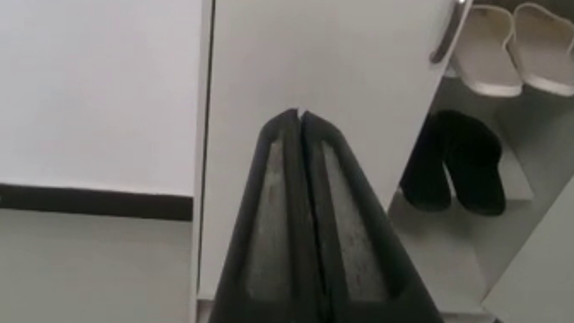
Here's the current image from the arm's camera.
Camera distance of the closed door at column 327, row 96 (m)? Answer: ~0.575 metres
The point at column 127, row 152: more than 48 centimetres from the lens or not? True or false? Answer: true
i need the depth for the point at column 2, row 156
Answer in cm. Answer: ~98.3 centimetres
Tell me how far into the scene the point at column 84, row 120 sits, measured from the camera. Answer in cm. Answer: ~93.5 centimetres
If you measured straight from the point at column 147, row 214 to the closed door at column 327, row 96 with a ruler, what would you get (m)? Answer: ~0.625 metres
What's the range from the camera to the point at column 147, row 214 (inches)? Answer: ~42.8 inches
